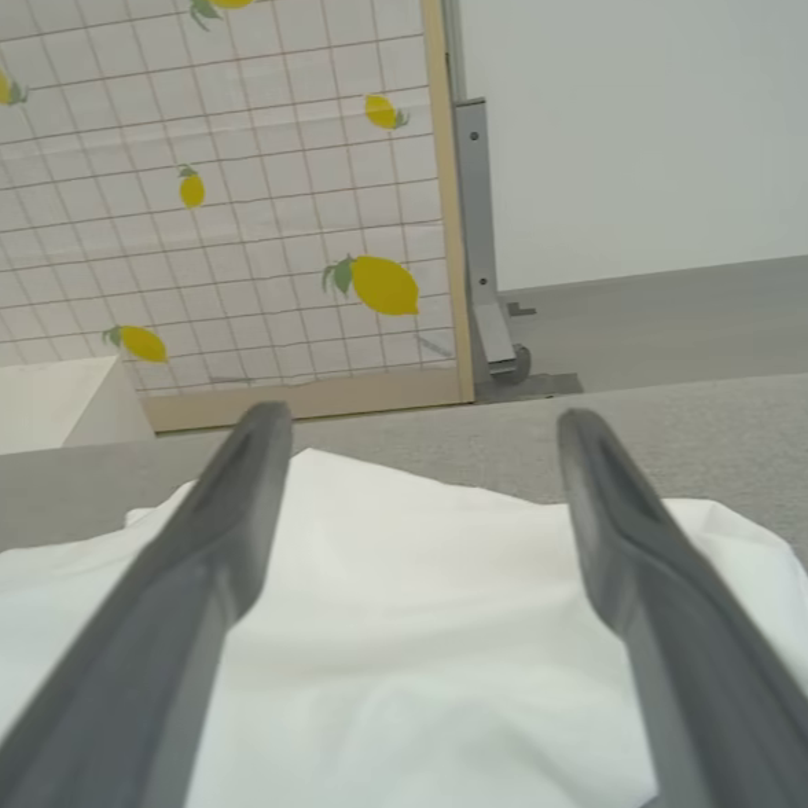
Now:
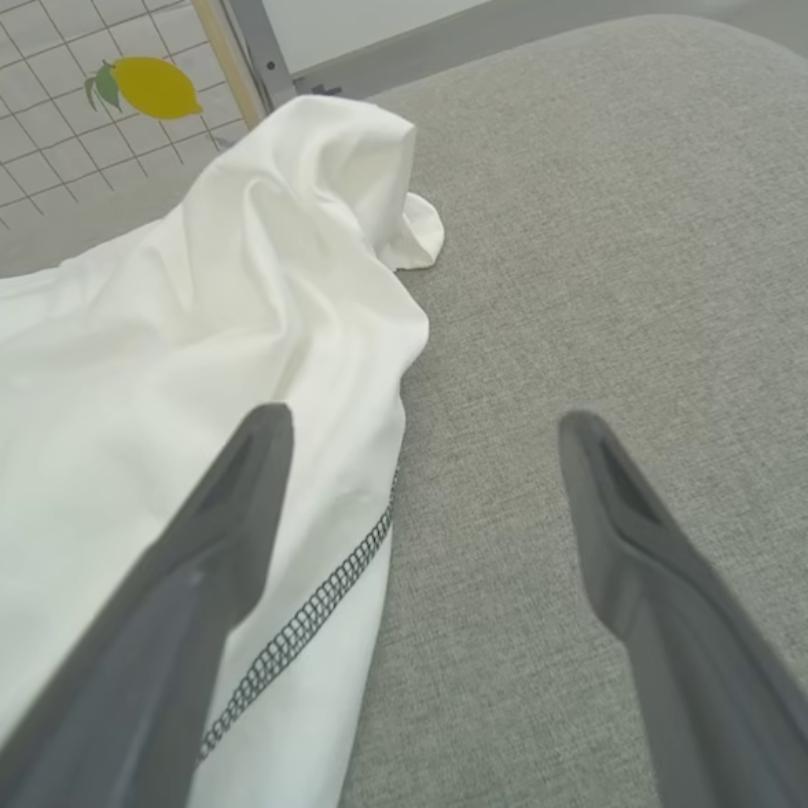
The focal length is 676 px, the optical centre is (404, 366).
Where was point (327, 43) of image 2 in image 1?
[538, 271]
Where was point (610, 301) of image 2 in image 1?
out of view
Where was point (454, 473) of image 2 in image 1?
out of view
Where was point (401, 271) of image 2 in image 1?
hidden
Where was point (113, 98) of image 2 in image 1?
[344, 286]
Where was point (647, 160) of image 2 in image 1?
out of view
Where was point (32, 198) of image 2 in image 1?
[238, 351]
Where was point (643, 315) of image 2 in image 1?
out of view
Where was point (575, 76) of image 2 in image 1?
out of view
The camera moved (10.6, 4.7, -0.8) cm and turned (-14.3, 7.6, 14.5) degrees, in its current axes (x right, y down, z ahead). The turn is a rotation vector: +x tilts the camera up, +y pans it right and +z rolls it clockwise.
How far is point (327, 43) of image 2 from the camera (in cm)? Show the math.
In image 1: (538, 271)
Lens distortion: small
Without the rotation = (538, 271) rotated by (14.3, -7.6, -14.5) degrees = (402, 71)
Parallax in x = 402 - 327 = 75 px
Pixels from centre = 402 - 404 = -2 px
Depth = (focal length * move right - pixels from centre * move ahead) / parallax = (676 * 10.6 - (-2) * (-0.8)) / 75 = (7165.6 - 1.6) / 75 = 7164 / 75 = 95.5 cm
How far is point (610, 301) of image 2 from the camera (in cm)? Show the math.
In image 1: out of view, so can't triangulate
Depth ~ 24.7 cm
